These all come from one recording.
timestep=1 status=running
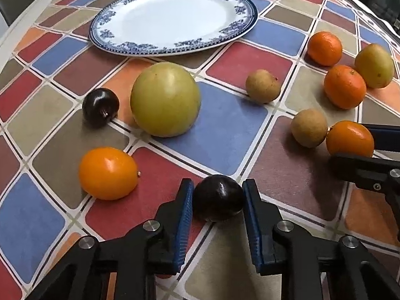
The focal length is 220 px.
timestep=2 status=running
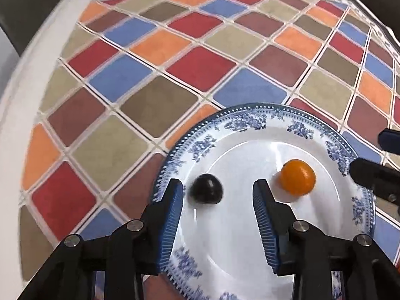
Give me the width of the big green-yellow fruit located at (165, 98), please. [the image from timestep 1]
4.6 centimetres.

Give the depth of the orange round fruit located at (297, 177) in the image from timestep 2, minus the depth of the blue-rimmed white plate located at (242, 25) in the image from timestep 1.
-4.9 centimetres.

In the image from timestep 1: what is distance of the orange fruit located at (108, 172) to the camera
10.9 centimetres.

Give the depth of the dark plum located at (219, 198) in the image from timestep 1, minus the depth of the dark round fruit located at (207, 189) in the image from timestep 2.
-6.8 centimetres.

